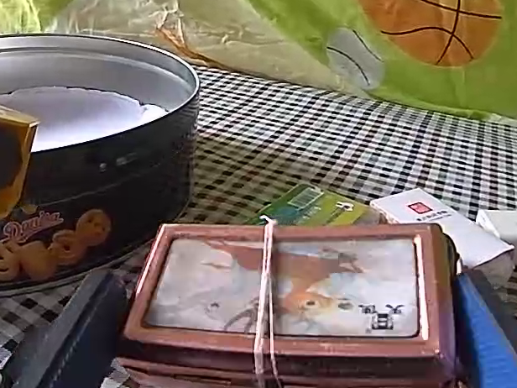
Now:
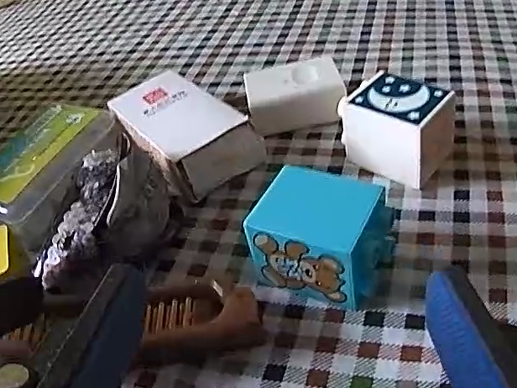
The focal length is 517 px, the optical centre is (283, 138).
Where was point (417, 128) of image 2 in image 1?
out of view
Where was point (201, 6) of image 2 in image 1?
[387, 134]
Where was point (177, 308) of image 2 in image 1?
hidden
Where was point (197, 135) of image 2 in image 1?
[481, 251]
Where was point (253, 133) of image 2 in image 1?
[509, 259]
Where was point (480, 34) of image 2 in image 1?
out of view
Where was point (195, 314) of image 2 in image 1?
out of view
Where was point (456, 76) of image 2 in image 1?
out of view
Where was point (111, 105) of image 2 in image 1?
[377, 204]
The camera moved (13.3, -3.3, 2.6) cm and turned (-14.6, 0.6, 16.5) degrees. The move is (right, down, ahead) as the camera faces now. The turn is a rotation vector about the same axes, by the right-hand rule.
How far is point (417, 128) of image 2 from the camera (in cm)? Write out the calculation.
Same point in image 1: out of view, so can't triangulate
Depth by eye ≈ 18.9 cm
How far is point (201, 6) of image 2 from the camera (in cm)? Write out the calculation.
Same point in image 1: (387, 134)
Lens distortion: small
Corrected for the turn = (387, 134) rotated by (14.6, -0.6, -16.5) degrees = (361, -29)
Disparity in x = 361 - 201 = 160 px
Pixels from centre = 361 - 283 = 78 px
Depth = (focal length · move right - pixels from centre · move ahead) / disparity = (517 · 13.3 - 78 · 2.6) / 160 = (6876.1 - 202.8) / 160 = 6673.3 / 160 = 41.7 cm
